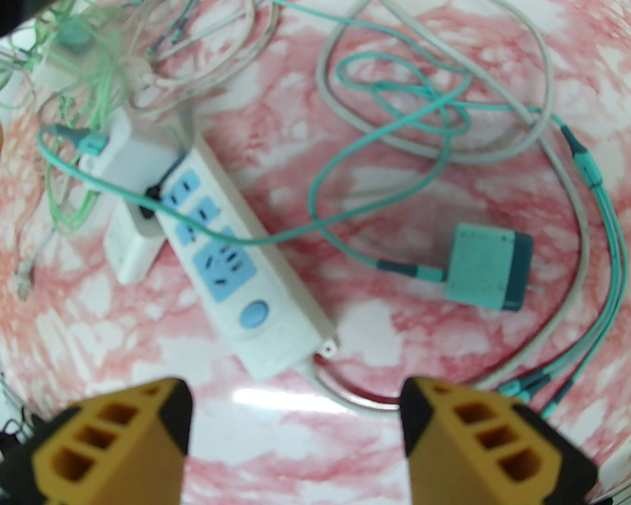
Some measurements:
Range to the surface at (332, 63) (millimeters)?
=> It's about 202 mm away.
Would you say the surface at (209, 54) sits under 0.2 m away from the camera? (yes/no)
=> No.
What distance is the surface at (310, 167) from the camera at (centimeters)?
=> About 20.3 cm from the camera.
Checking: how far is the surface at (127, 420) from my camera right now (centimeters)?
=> 7.0 cm from the camera.
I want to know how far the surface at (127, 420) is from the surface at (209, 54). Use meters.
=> My estimate is 0.270 m.
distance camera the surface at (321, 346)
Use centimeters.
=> Around 16.7 cm.
